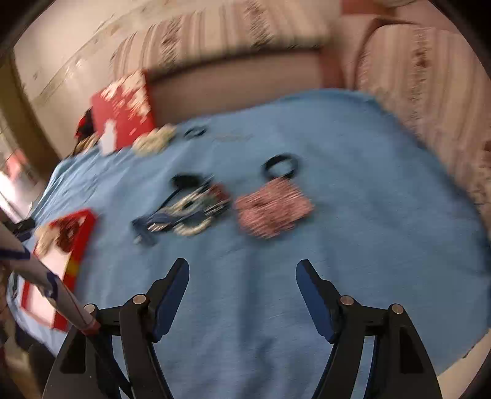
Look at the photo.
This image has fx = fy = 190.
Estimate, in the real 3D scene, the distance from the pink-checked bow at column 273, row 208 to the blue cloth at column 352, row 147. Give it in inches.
About 8.7 inches apart.
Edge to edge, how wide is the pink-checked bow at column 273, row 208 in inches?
The pink-checked bow at column 273, row 208: about 3.3 inches.
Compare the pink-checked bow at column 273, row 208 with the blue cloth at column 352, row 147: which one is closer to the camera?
The nearer one is the pink-checked bow.
